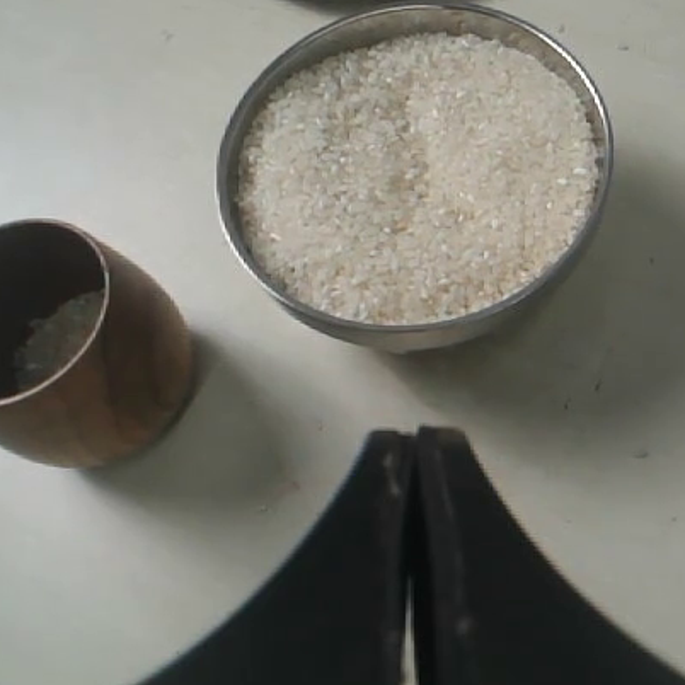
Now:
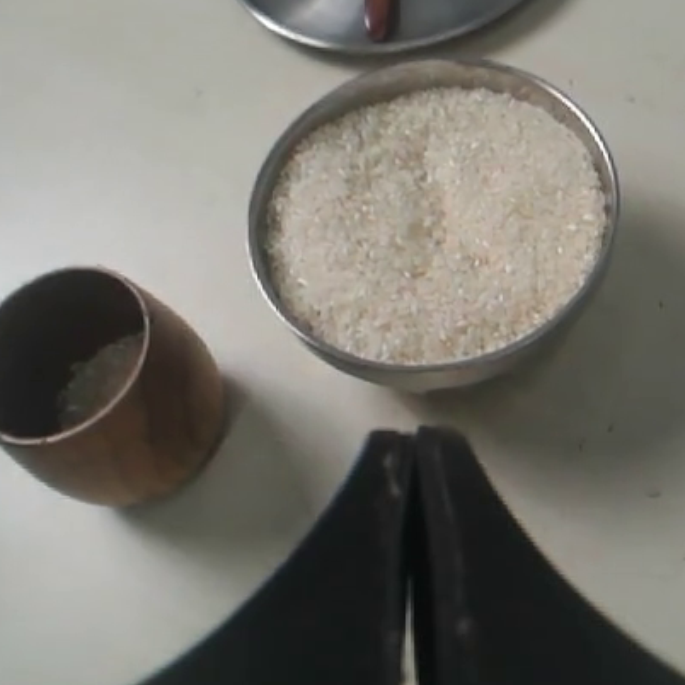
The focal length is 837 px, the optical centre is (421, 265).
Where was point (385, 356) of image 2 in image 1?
[364, 316]
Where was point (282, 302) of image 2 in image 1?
[253, 258]
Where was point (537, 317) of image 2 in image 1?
[524, 275]
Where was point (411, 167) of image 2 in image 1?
[392, 117]
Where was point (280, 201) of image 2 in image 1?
[252, 152]
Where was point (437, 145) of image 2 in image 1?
[420, 94]
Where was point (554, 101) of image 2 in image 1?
[545, 48]
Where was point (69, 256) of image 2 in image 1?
[25, 208]
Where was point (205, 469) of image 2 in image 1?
[173, 431]
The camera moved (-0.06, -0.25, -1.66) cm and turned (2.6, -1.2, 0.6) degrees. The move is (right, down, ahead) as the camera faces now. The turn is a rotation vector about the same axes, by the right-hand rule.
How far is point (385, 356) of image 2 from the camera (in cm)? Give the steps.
Same point in image 1: (364, 316)
Lens distortion: small
Corrected for the turn = (364, 316) rotated by (-2.6, 1.2, -0.6) degrees = (382, 355)
Disparity in x = 382 - 385 = -3 px, too small to triangulate
Depth ≈ 28.5 cm
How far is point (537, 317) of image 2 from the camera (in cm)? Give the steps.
Same point in image 1: (524, 275)
Lens distortion: small
Corrected for the turn = (524, 275) rotated by (-2.6, 1.2, -0.6) degrees = (542, 312)
Disparity in x = 542 - 537 = 5 px, too small to triangulate
Depth ≈ 28.7 cm
